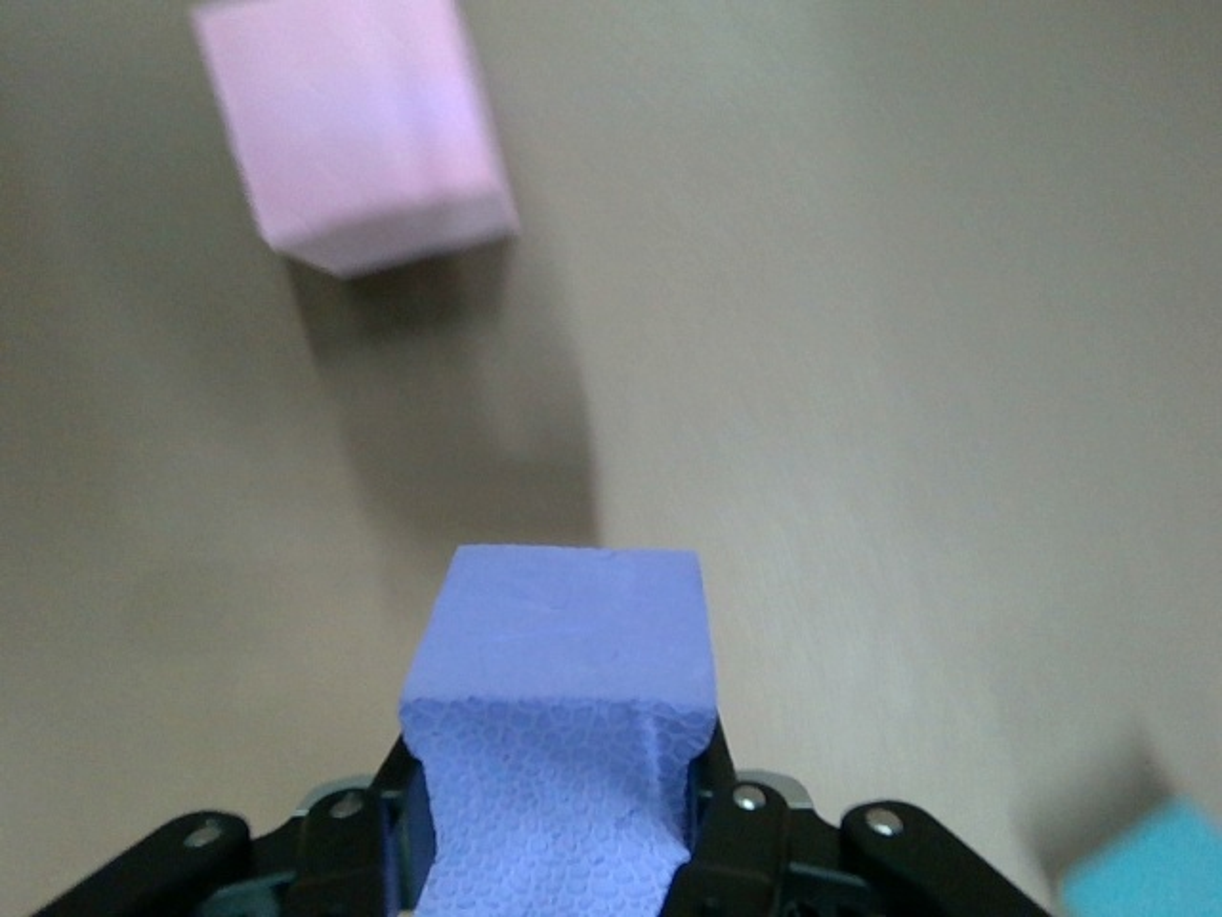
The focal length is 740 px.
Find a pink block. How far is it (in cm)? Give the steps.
Pixel: (363, 142)
Edges: (234, 152), (479, 86)
Apparent size = √((479 − 234)² + (152 − 86)²) = 254 px
Real size ≈ 6.4 cm
Distance = focal length × real size ÷ apparent size = 740 × 6.4 ÷ 254 = 18.6 cm
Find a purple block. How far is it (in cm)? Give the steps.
Pixel: (558, 711)
Edges: (405, 731), (711, 731)
Apparent size = 711 − 405 = 306 px
Real size ≈ 5.3 cm
Distance = focal length × real size ÷ apparent size = 740 × 5.3 ÷ 306 = 12.8 cm
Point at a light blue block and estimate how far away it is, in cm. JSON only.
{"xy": [1159, 870], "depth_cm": 25.4}
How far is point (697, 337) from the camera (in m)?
0.251
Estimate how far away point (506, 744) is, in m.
0.128
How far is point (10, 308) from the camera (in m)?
0.246
